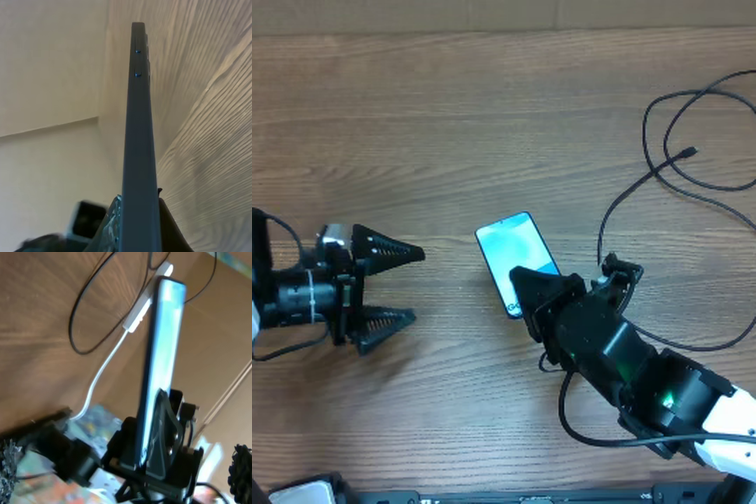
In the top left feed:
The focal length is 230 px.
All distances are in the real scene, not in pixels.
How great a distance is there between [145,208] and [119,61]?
56.3 cm

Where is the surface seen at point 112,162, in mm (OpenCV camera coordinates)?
(-55, 151, 953)

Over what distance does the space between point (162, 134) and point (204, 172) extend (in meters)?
0.132

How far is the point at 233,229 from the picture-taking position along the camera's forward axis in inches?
12.67

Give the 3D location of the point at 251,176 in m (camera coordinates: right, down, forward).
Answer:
(0.153, 0.061, 0.265)

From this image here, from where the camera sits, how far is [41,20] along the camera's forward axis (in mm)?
550

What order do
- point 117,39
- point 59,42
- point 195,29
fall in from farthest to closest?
point 59,42
point 117,39
point 195,29

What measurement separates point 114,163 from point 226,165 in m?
0.647

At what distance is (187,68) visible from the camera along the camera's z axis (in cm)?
33.3

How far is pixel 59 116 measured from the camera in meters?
0.879

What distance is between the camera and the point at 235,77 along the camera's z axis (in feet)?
0.828

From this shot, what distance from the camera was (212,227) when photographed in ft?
1.229

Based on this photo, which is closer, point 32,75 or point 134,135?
point 134,135

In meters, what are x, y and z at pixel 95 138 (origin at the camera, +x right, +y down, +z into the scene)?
(-0.129, 0.052, 1.016)

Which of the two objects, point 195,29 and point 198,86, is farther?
point 198,86

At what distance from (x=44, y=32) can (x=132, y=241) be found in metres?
0.614

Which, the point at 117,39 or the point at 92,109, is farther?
the point at 92,109

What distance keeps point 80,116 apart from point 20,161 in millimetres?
286

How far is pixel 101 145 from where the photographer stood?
0.999 m

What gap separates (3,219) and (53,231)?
17.2 cm

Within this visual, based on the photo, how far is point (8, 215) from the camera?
2.678 ft

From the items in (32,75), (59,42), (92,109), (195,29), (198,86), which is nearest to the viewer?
(195,29)

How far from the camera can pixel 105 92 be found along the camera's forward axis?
2.567 ft
